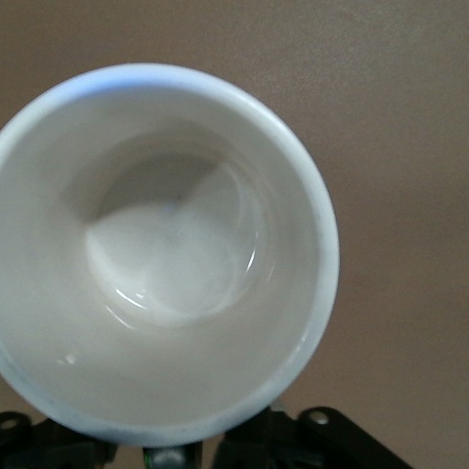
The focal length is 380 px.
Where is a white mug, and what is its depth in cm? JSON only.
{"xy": [149, 243], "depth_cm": 17.5}
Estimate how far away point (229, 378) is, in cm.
11.5
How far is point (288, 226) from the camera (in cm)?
12.8
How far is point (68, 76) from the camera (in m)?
0.18
